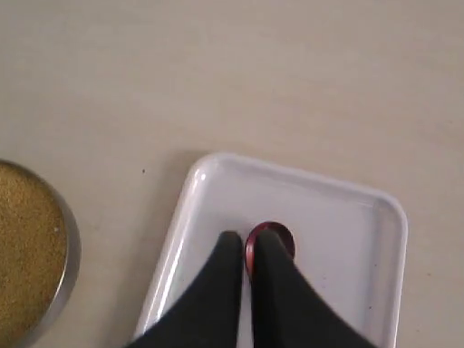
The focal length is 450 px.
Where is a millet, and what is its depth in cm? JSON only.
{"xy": [3, 256], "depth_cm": 33.6}
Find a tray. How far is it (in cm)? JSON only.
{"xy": [347, 229], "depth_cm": 39.9}
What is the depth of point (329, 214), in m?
0.404
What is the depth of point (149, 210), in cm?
40.3
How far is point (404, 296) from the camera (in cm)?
37.6
